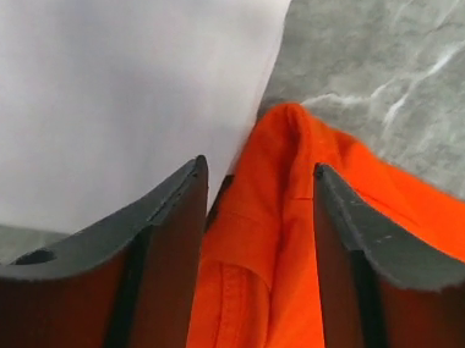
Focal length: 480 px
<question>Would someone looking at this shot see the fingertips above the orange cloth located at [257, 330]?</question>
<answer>yes</answer>
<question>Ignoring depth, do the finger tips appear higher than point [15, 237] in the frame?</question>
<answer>yes</answer>
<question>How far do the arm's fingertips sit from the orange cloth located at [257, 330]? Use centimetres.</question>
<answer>11.3</answer>
